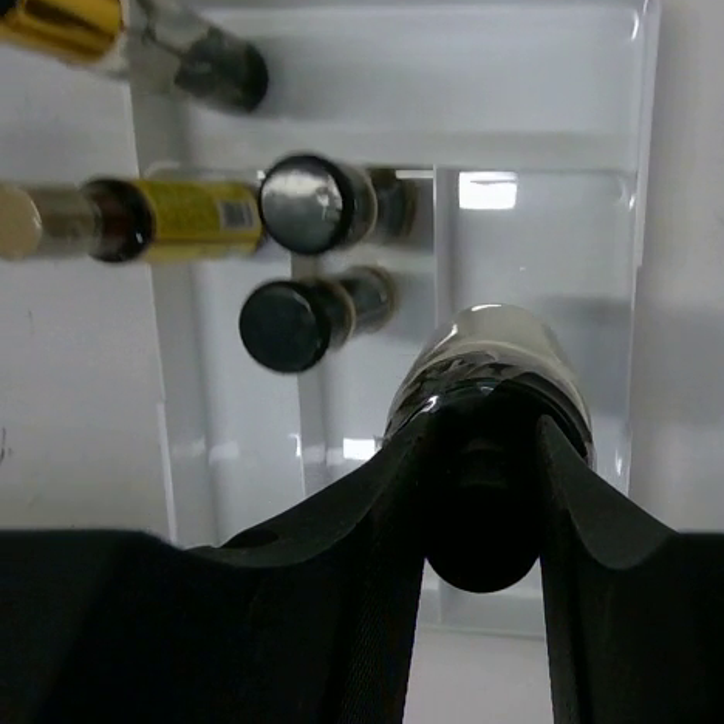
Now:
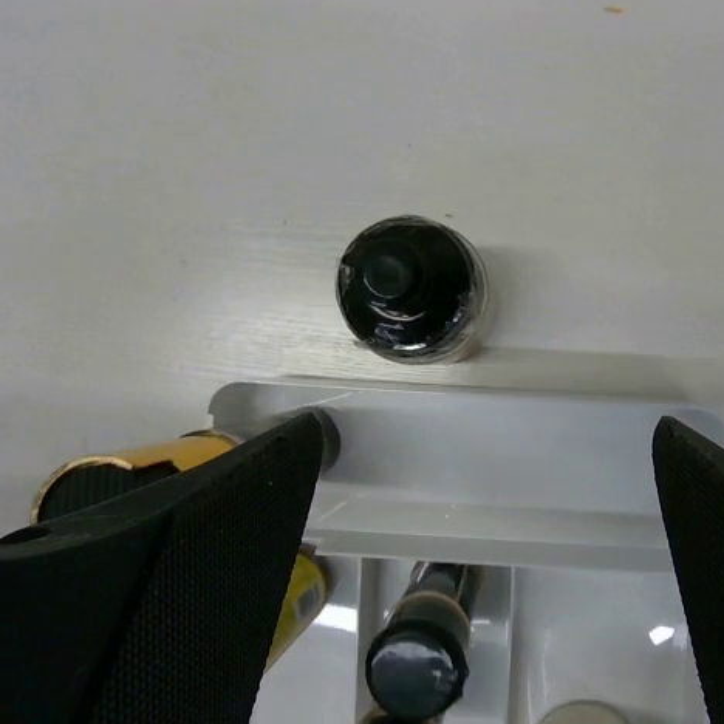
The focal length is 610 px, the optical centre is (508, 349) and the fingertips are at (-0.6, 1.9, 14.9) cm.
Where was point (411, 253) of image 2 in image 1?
out of view
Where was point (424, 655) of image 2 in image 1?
[312, 184]
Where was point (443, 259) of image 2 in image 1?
out of view
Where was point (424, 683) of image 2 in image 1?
[312, 211]
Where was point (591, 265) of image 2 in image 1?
out of view
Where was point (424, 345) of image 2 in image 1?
out of view
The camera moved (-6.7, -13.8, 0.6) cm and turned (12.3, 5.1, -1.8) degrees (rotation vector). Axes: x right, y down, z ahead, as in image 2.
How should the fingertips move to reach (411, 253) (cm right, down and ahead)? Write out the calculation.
Match in image 1: out of view, so can't triangulate
Estimated depth ≈ 21.1 cm
Right of the camera = (x − centre x) × depth / focal length = (411 − 508) × 21.1 / 610 = -3.4 cm
Down from the camera = (y − centre y) × depth / focal length = (253 − 349) × 21.1 / 610 = -3.3 cm
From the fingertips = (right, down, depth) − fingertips = (-3.4, -3.3, 21.1) − (-0.6, 1.9, 14.9) = (-2.8, -5.2, 6.2) cm
Would closing now pinch that exact spot? no
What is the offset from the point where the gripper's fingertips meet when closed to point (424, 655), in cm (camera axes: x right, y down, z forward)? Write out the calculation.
Match in image 1: (312, 184)
Lens distortion: small
Corrected for the turn = (312, 184) rotated by (-12.3, -5.1, 1.8) degrees = (262, 309)
Shift in y = 309 − 655 = -346 px
Pixels from centre = 309 − 349 = -40 px
Depth = (focal length × move down − pixels from centre × move ahead) / shift = (610 × (-13.8) − (-40) × 0.6) / (-346) = (-8418 − (-24)) / (-346) = -8394 / (-346) = 24.3 cm
Right of the camera = (x − centre x) × depth / focal length = (424 − 508) × 24.3 / 610 = -3.3 cm
Down from the camera = (y − centre y) × depth / focal length = (655 − 349) × 24.3 / 610 = 12.2 cm
From the fingertips = (right, down, depth) − fingertips = (-3.3, 12.2, 24.3) − (-0.6, 1.9, 14.9) = (-2.7, 10.3, 9.4) cm
Would closing now pinch that exact spot? no
